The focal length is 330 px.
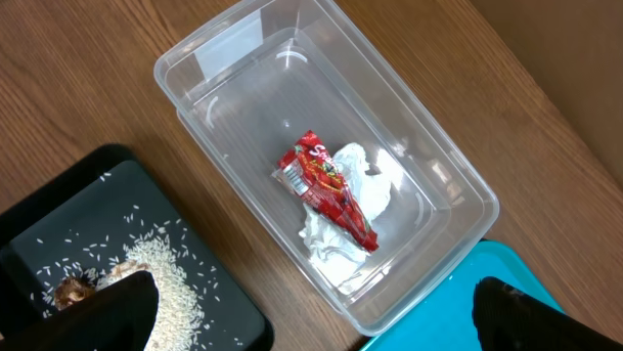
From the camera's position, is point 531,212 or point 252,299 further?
point 531,212

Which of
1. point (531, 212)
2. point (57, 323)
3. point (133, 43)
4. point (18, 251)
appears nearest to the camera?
point (57, 323)

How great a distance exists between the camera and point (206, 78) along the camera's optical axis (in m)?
0.370

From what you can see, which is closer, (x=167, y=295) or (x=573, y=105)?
(x=167, y=295)

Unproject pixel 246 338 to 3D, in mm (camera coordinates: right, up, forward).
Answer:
(-72, -179, 367)

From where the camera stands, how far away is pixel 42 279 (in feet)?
1.145

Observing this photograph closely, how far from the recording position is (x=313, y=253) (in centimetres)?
36.4

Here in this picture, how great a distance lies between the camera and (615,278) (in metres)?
0.440

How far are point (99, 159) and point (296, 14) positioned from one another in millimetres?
272

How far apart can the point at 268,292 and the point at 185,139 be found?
202 millimetres

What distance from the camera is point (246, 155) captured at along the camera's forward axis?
0.397m

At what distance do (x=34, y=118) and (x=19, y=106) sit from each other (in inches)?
0.80

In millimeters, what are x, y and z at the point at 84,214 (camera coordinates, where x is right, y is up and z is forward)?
(-247, -42, 364)

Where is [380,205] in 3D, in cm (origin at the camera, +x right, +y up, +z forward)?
(7.9, -3.4, 38.4)

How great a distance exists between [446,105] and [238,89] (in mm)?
276

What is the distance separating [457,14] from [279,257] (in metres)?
0.420

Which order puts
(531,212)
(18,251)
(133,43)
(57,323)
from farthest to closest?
(531,212)
(133,43)
(18,251)
(57,323)

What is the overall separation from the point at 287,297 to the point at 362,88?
25.8 cm

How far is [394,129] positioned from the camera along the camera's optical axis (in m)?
0.398

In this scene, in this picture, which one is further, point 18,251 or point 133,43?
point 133,43

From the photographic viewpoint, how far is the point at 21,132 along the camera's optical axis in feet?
1.219

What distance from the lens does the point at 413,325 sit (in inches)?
15.40

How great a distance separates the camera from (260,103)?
40.8 centimetres
